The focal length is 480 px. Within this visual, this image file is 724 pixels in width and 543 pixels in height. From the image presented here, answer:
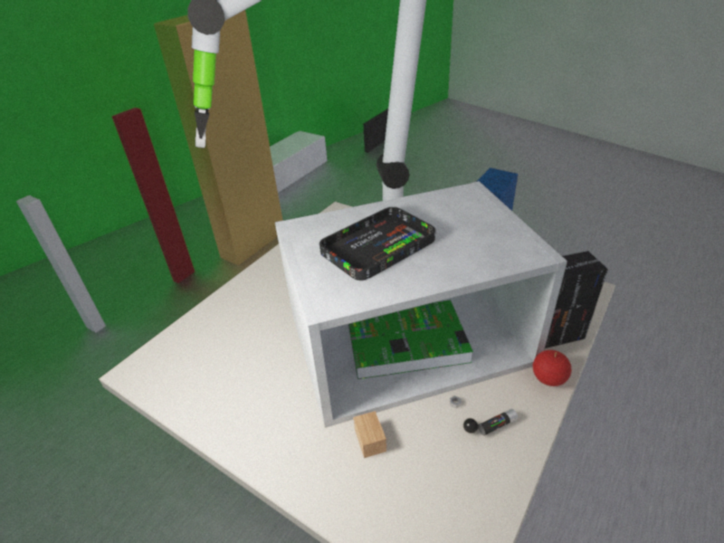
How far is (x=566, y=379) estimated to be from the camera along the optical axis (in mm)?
878

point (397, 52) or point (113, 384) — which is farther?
point (397, 52)

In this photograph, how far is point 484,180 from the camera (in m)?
2.538

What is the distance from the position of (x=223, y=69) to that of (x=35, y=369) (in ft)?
5.492

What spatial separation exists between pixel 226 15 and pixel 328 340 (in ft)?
2.249

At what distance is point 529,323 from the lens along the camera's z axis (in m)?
0.921

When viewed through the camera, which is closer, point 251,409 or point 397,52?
point 251,409

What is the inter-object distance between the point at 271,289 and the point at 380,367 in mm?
394

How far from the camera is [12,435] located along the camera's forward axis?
1986 mm

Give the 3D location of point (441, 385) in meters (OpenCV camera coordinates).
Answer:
(0.148, 0.214, 0.903)

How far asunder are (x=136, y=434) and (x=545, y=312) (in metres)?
1.759

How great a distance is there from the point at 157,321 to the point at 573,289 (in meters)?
2.162

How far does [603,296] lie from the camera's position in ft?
3.601

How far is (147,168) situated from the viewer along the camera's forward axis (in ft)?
7.702

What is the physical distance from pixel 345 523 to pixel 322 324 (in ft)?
0.999

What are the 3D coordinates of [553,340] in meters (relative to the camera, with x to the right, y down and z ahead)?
(0.386, 0.140, 0.973)

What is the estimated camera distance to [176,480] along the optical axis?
179.4 centimetres

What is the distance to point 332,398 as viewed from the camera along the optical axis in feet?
2.929

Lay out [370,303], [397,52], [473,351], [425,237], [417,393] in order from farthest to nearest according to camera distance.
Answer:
[397,52] → [473,351] → [417,393] → [425,237] → [370,303]

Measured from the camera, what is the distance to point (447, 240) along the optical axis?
860 mm

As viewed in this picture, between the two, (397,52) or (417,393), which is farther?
(397,52)

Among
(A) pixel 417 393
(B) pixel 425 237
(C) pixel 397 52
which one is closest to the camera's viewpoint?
(B) pixel 425 237

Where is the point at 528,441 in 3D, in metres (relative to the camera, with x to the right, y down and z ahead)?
(0.284, 0.289, 0.822)
